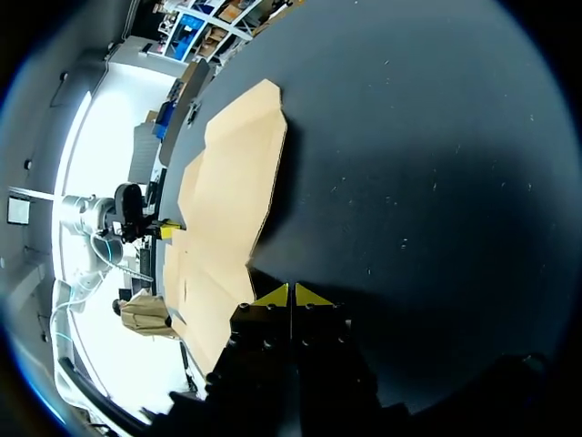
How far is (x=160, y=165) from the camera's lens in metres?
1.935

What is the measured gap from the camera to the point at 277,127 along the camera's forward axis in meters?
0.135

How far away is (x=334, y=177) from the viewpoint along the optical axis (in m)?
0.104

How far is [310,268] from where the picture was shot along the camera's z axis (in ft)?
0.352

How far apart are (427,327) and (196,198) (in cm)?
30.6

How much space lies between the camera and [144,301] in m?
1.510

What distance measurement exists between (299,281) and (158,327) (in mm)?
2558

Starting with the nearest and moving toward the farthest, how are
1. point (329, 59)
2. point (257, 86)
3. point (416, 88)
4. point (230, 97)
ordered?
point (416, 88)
point (329, 59)
point (257, 86)
point (230, 97)

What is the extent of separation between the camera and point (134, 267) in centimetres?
229.9

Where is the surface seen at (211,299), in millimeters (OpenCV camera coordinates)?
(-97, 96, 198)

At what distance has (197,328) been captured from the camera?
23.2 centimetres

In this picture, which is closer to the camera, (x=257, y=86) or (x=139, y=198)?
(x=257, y=86)

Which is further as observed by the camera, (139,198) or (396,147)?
(139,198)

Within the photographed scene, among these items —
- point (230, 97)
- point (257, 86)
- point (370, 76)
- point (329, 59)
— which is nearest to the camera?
point (370, 76)

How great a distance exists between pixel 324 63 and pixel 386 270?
16.2 centimetres

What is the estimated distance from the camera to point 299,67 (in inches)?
5.65

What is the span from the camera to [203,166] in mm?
274

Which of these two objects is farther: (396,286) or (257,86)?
(257,86)

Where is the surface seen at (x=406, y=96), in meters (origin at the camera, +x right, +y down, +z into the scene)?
(0.061, -0.066, 0.075)

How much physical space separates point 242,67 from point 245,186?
26.9 centimetres

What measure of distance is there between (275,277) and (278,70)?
0.212 m

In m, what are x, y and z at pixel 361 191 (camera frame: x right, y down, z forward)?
(0.034, -0.014, 0.091)

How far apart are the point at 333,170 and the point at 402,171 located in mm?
40
